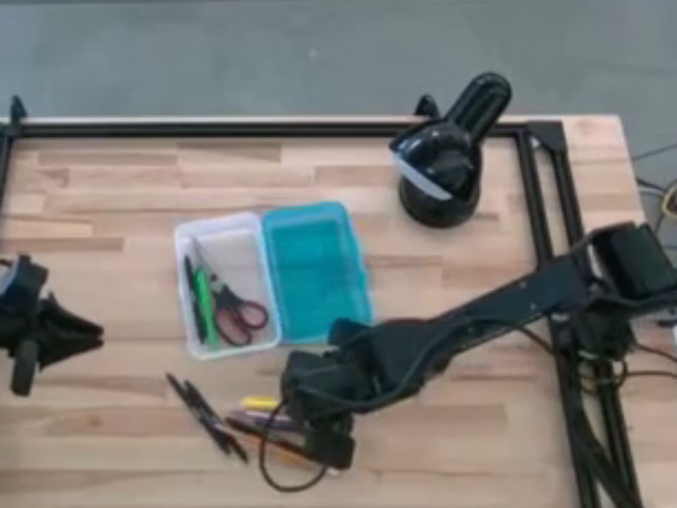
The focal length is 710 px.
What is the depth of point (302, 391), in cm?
75.9
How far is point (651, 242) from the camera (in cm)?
67.7
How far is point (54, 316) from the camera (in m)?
0.84
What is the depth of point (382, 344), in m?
0.74
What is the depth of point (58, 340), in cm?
81.4
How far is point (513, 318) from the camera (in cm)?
68.0
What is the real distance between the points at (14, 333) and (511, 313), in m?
0.53
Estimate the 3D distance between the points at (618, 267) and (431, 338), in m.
0.19
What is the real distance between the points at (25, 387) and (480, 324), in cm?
47.3
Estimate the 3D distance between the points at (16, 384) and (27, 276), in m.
0.12
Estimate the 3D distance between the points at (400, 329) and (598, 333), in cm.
31.2
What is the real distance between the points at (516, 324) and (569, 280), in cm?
6.4
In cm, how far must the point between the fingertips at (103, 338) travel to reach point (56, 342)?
5.9
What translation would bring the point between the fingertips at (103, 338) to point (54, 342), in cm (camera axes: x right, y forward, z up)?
-4.9, -3.6, 0.0
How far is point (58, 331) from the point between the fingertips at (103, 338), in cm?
6.1
